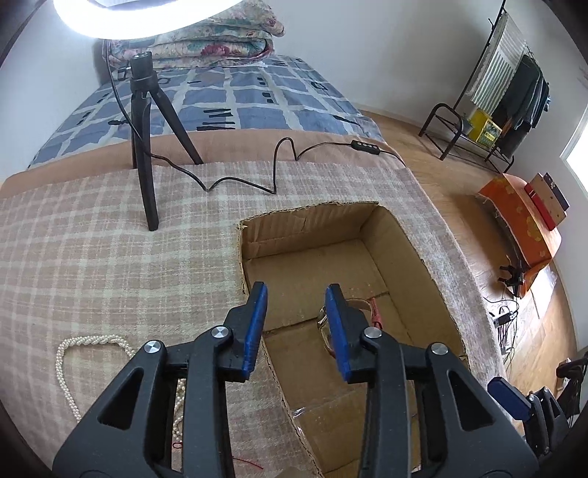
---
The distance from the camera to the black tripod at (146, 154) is 200 mm.
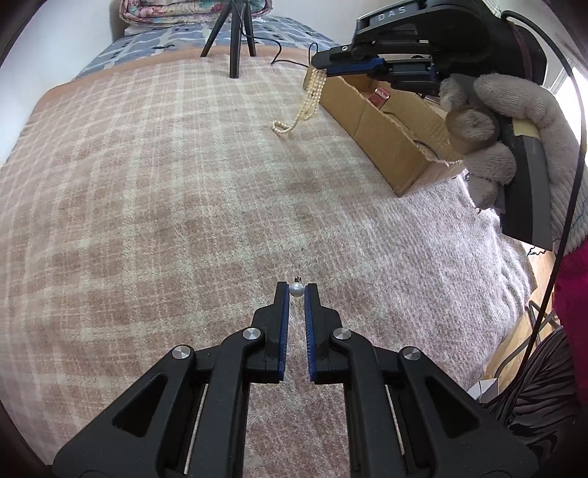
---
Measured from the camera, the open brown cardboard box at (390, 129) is 213 mm away.
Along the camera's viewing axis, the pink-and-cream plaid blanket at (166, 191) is 175 mm out.
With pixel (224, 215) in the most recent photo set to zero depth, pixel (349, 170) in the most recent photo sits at 62 mm.
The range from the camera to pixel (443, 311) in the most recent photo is 185 mm.
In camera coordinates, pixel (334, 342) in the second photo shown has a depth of 74 mm.
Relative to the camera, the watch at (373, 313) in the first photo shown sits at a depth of 227 mm.
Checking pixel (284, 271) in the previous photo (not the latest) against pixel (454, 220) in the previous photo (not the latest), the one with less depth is pixel (284, 271) in the previous photo (not the latest).
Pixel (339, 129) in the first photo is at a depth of 511 mm.
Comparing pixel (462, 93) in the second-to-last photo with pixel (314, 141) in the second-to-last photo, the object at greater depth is pixel (462, 93) in the second-to-last photo.
